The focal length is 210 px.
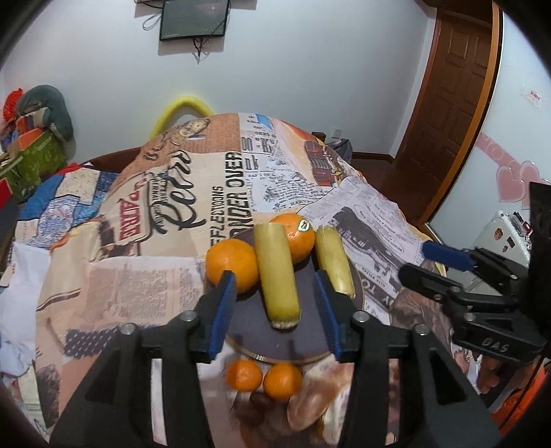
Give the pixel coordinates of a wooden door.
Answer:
(455, 103)

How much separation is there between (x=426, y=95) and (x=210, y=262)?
2.346 metres

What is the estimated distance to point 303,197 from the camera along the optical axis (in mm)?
404

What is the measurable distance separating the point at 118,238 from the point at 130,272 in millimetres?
75

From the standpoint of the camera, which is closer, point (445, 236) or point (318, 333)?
point (318, 333)

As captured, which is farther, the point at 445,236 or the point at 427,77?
the point at 427,77

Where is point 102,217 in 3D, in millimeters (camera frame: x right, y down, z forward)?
(-289, -8, 265)

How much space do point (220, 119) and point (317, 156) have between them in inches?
12.24

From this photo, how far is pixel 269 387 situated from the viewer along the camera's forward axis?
0.144 m

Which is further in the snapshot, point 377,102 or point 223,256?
point 377,102

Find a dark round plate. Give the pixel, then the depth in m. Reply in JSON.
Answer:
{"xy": [303, 331], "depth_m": 0.212}

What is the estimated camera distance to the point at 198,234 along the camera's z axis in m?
0.291

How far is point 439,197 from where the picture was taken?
42.19 inches

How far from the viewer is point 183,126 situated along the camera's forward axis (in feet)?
1.848

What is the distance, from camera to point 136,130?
1104 millimetres

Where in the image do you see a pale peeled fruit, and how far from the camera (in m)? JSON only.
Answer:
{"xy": [309, 402], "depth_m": 0.139}

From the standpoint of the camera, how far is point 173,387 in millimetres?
41

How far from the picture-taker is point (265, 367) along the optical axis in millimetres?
178

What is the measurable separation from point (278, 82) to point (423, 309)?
151.2 centimetres

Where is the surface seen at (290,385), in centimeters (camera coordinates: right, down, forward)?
(1.2, 14.1, 14.4)
